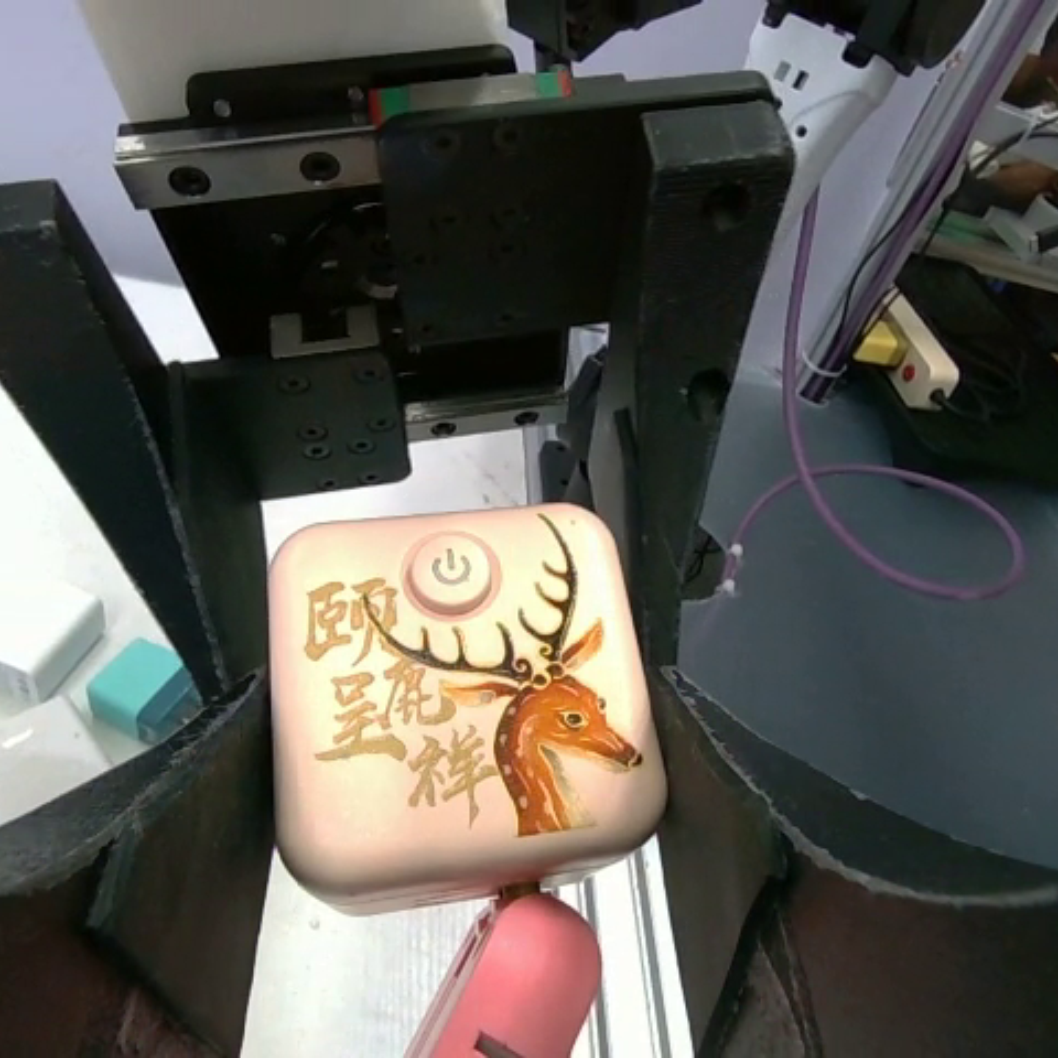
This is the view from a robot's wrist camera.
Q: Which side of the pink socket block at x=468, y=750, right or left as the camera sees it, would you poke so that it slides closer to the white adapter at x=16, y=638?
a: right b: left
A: a
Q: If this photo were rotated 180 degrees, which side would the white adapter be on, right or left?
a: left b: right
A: b
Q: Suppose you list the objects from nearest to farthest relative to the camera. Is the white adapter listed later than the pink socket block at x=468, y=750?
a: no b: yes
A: b
